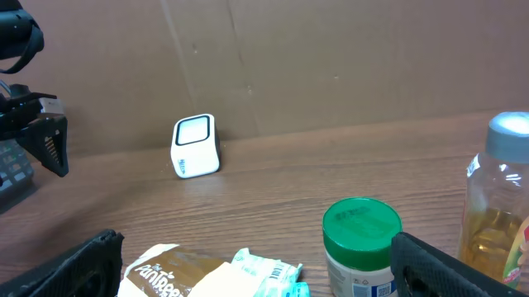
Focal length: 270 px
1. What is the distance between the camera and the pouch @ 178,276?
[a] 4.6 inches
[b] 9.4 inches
[b]
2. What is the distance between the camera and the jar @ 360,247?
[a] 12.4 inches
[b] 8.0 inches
[b]
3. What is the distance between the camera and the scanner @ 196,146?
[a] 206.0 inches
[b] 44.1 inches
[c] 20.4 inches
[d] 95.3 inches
[c]
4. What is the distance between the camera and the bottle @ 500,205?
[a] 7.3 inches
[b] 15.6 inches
[a]
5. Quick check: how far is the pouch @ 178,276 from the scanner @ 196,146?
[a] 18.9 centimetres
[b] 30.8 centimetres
[b]
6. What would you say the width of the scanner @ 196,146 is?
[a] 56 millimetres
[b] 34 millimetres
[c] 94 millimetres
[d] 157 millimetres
[c]
